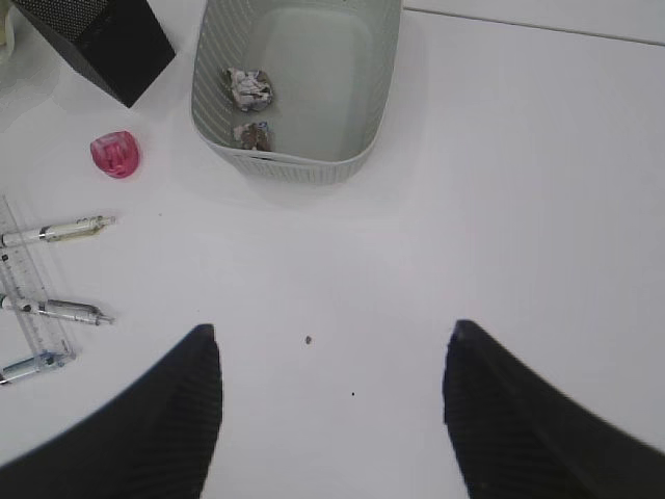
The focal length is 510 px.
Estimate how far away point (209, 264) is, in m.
0.46
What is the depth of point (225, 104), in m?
0.47
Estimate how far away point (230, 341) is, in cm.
44.3
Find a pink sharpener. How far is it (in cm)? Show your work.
Position in the image: (116, 155)
Endpoints: (109, 134), (124, 177)
Span in the image = √((124 − 109)² + (177 − 134)²) = 46 px
True span ≈ 4.1 cm
Distance from the camera = focal length × true span ÷ span in the image = 510 × 4.1 ÷ 46 = 45.5 cm
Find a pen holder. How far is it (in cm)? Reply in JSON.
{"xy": [111, 41], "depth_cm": 41.9}
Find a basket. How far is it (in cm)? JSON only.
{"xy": [324, 52], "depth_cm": 50.1}
